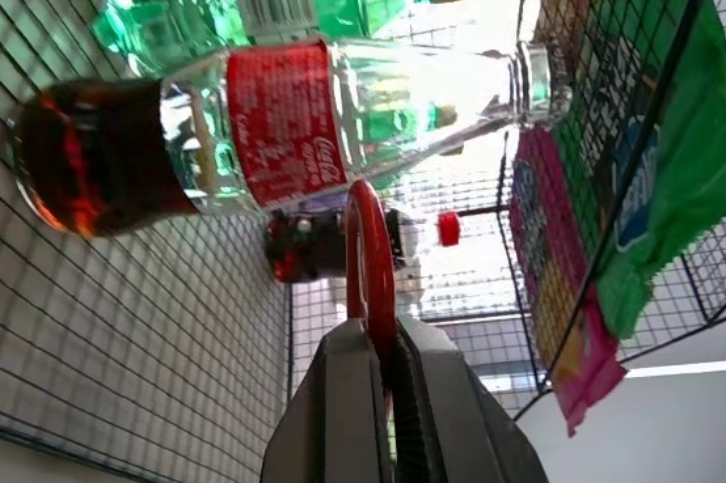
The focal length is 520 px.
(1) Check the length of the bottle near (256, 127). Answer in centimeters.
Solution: 17.1
